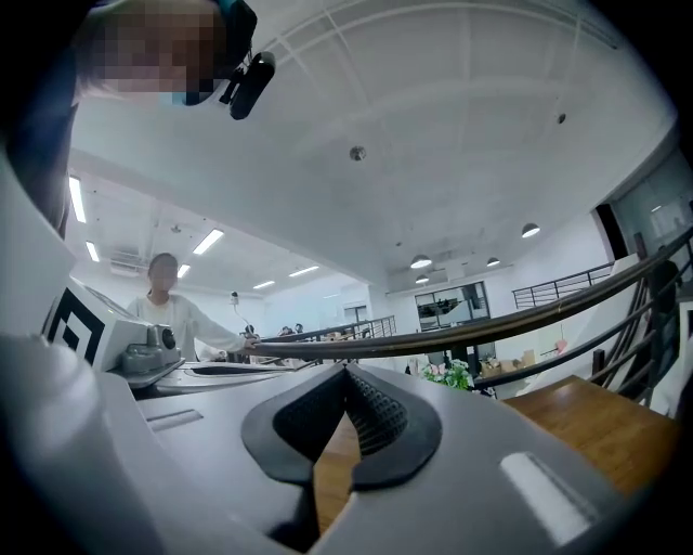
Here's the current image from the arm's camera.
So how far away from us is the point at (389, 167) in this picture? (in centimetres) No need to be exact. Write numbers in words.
Two hundred forty-one centimetres
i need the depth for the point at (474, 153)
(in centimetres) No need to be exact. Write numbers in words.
Two hundred three centimetres
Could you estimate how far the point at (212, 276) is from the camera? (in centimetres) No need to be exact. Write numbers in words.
Four hundred fifty-eight centimetres
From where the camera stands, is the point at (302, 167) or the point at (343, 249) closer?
The point at (302, 167)
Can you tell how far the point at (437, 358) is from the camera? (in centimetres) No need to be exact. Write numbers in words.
Five hundred ninety-four centimetres
